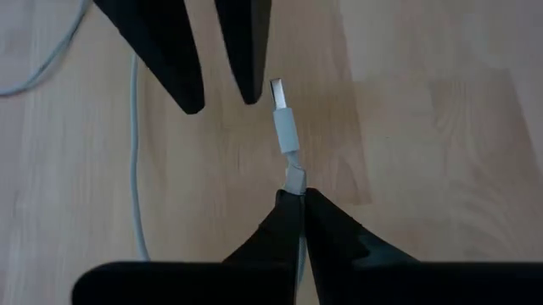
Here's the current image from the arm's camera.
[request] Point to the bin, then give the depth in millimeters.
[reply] I can't find the bin in this picture.
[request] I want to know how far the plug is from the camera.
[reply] Around 105 millimeters.
